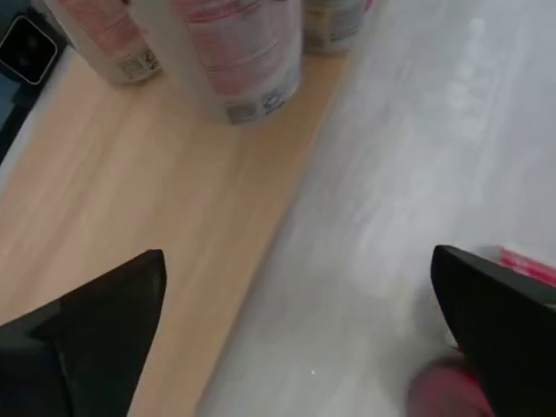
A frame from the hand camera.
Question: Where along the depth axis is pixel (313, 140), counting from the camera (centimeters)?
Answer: 25.2 centimeters.

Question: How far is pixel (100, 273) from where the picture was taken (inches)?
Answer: 9.6 inches.

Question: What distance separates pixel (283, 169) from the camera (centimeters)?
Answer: 24.8 centimeters.

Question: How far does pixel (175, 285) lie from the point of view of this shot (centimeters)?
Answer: 23.8 centimeters.

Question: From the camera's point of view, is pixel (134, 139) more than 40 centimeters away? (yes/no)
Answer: No.

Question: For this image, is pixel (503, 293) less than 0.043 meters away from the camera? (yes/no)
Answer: No.

